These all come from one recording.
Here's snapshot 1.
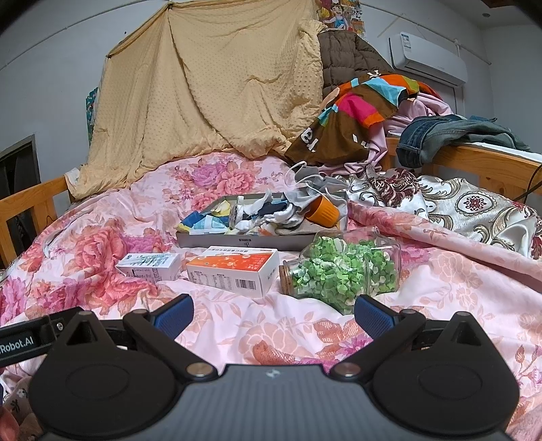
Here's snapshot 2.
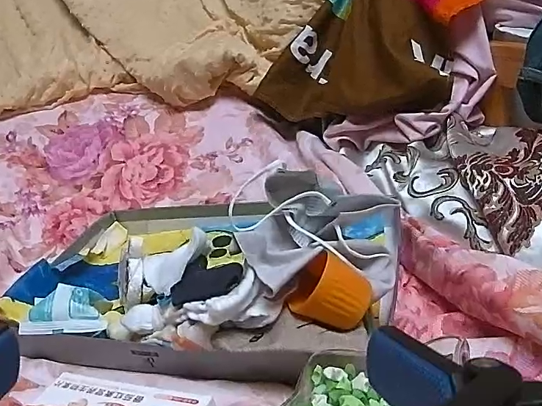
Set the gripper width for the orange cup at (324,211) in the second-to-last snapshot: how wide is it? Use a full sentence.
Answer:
The breadth of the orange cup at (324,211) in the second-to-last snapshot is about 5.5 cm.
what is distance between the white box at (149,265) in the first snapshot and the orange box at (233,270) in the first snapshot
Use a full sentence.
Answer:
The direct distance between the white box at (149,265) in the first snapshot and the orange box at (233,270) in the first snapshot works out to 14.8 cm.
